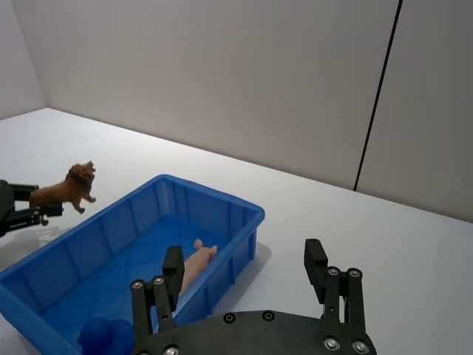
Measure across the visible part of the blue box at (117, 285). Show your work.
True size: about 25.4 cm
Edges: (28, 340), (252, 203)
Size in the image = sqrt((252 - 28)^2 + (340 - 203)^2) = 263 px
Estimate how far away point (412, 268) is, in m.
0.373
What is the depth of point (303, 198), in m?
0.506
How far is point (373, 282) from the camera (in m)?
0.357
